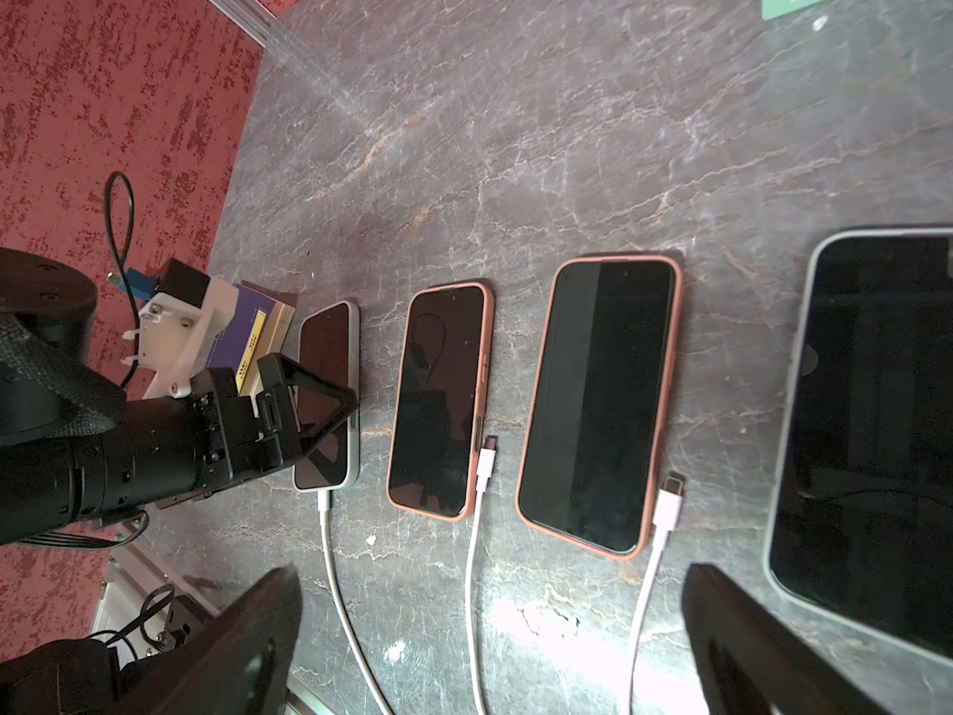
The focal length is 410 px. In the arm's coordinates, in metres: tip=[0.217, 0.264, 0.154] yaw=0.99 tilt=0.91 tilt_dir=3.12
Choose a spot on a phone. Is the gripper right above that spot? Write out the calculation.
Phone: pixel (916, 460)
Where the gripper would land: (640, 535)
Gap right in the picture ≈ 0.106 m
Gap up in the picture ≈ 0.032 m
Picture right, in the arm's axes = (cos(yaw), sin(yaw)) = (cos(0.99), sin(0.99)) = (0.549, 0.836)
Picture up, in the arm's axes = (-sin(yaw), cos(yaw)) = (-0.836, 0.549)
Move = gap right × picture right + gap up × picture up = 0.106 × (0.549, 0.836) + 0.032 × (-0.836, 0.549) = (0.031, 0.106) m
Target = tip + move = (0.217, 0.264) + (0.031, 0.106) = (0.248, 0.370) m
Distance to move = √(0.031² + 0.106²) = 0.110 m
Lined up (within 0.02 m)? 0.110 ≥ 0.02, so no
